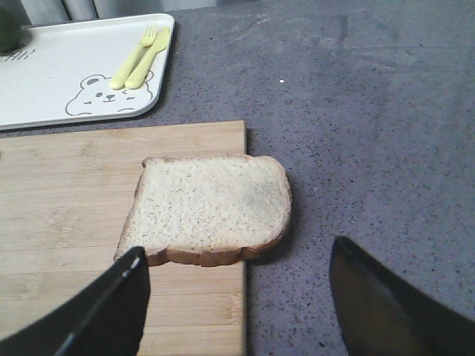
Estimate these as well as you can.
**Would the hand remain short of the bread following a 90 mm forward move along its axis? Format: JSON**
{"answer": true}

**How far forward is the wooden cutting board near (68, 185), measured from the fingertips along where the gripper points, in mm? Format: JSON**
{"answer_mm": 243}

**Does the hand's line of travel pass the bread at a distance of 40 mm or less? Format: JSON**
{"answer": false}

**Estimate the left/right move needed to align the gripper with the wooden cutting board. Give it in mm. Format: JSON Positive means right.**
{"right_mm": -173}

